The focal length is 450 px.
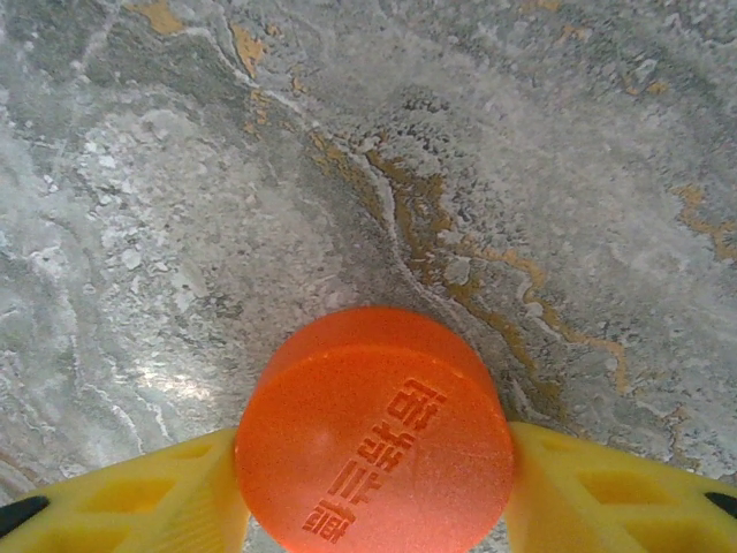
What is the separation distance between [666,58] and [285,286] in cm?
7.9

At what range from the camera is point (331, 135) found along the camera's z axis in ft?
0.266

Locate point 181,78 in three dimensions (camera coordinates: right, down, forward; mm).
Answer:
(-34, -35, 80)

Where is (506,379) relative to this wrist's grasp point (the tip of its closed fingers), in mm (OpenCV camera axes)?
(27, -14, 0)

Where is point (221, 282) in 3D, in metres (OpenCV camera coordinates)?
(-0.030, 0.001, 0.091)

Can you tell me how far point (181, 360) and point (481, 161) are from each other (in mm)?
74

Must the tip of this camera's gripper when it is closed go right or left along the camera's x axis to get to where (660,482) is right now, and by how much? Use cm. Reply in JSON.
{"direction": "right", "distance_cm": 4.2}

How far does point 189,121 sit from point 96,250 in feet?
0.108

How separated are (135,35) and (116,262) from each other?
0.139 ft

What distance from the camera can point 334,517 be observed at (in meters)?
0.084

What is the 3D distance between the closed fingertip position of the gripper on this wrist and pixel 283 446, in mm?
22

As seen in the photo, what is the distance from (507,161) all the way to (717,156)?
3.7 cm

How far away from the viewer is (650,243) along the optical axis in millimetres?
84

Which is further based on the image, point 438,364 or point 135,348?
point 135,348

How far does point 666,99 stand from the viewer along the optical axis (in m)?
0.076

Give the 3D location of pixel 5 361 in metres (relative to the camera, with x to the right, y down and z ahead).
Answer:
(-0.081, 0.019, 0.099)

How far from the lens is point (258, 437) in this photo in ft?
0.261

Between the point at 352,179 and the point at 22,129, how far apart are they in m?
0.063

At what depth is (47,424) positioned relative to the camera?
0.338 ft

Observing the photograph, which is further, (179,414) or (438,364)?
(179,414)

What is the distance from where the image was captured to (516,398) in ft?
0.311

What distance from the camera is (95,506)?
0.065 meters

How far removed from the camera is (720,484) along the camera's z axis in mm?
66
